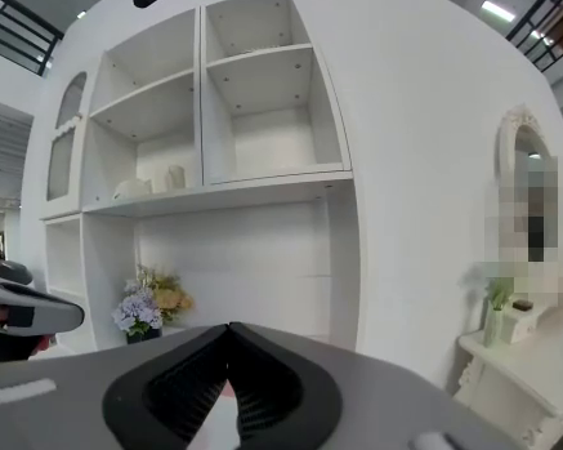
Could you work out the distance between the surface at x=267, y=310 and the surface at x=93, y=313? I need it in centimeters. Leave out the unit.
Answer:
53.3
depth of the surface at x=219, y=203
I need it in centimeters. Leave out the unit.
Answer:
48.9
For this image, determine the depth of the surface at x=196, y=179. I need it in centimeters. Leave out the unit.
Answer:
36.2
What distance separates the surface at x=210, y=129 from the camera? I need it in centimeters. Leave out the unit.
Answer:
37.6
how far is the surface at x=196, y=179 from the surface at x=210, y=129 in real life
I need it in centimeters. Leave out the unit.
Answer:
11.8
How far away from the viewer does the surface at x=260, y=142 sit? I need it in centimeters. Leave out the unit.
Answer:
58.7
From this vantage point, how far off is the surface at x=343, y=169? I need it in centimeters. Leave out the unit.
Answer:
34.8
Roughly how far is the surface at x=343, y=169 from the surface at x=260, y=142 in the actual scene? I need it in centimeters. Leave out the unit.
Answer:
33.5
